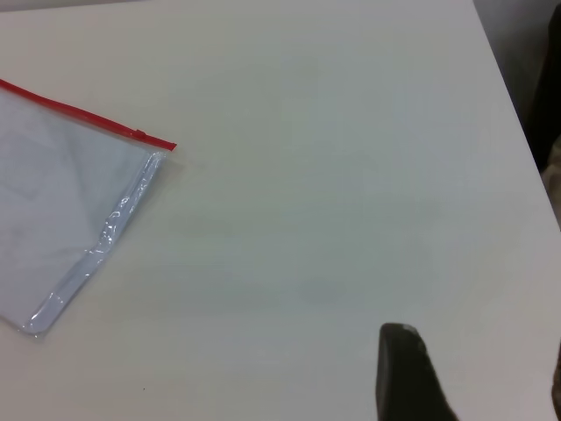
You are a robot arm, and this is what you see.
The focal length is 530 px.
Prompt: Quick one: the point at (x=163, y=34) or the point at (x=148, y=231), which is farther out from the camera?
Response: the point at (x=163, y=34)

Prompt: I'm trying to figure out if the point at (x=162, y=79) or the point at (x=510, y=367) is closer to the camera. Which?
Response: the point at (x=510, y=367)

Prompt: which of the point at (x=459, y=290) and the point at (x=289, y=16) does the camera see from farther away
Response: the point at (x=289, y=16)

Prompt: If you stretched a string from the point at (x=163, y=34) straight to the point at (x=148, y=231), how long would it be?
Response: around 289 millimetres

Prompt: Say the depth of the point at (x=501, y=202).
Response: around 534 millimetres

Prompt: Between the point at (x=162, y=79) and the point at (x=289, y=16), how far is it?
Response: around 186 millimetres

